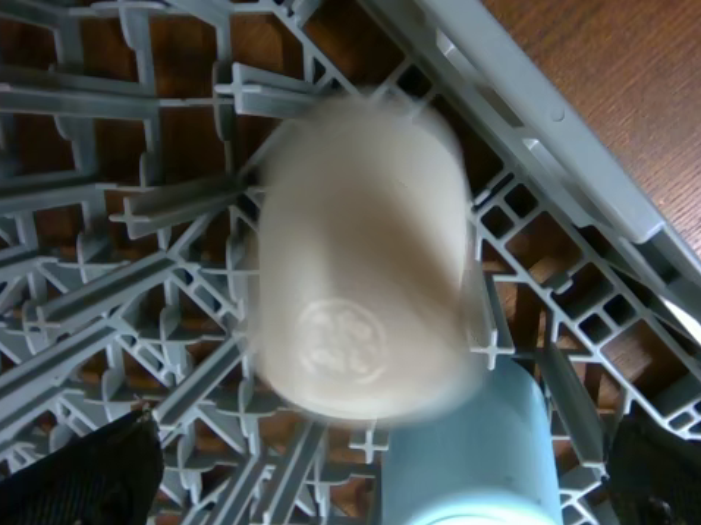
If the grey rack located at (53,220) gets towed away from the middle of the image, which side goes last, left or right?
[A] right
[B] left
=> A
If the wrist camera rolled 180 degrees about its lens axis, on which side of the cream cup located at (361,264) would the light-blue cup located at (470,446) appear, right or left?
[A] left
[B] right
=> A
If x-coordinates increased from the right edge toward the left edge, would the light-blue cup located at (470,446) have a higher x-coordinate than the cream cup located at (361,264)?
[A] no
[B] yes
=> A
